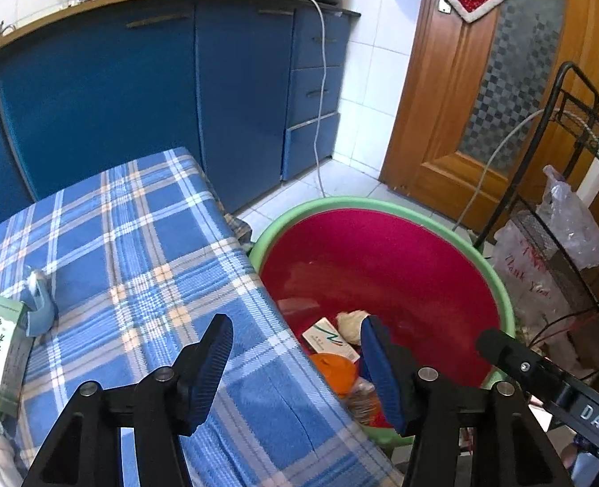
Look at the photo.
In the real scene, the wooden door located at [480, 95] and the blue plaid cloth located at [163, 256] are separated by one hundred eleven centimetres, point to point.
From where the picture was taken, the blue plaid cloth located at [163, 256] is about nineteen centimetres away.
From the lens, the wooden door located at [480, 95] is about seventy-five centimetres away.
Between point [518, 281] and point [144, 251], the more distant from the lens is point [518, 281].
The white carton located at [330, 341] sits forty-one centimetres from the camera.
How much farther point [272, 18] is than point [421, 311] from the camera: twenty-seven centimetres.
